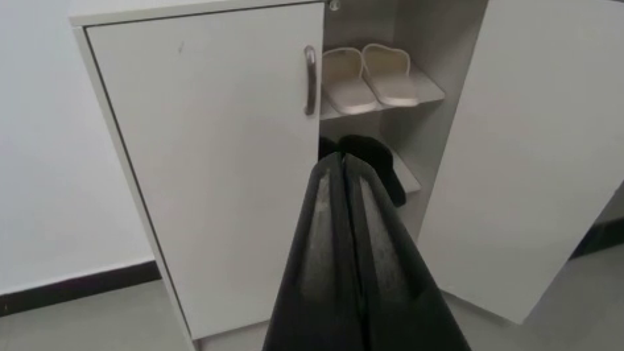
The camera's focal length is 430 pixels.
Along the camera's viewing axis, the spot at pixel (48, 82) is 70.5 centimeters out.
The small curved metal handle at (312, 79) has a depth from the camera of 51.8 centimeters.
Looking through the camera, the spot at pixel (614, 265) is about 119.4 centimeters away.
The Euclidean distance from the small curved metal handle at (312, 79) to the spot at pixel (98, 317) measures 83.3 centimeters.
